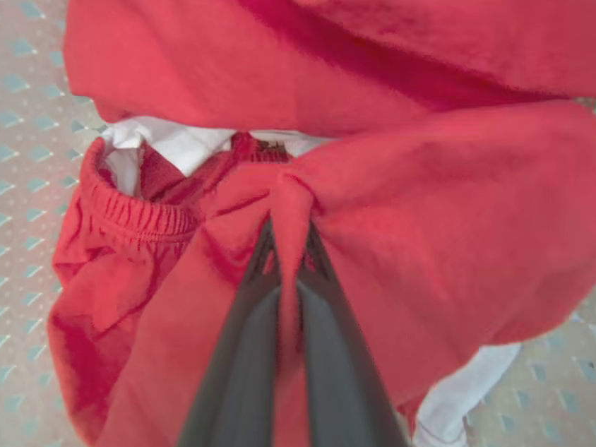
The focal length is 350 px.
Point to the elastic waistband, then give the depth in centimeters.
(x=142, y=215), 14.0 centimeters
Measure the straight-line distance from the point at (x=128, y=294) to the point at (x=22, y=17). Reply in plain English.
~11.2 centimeters
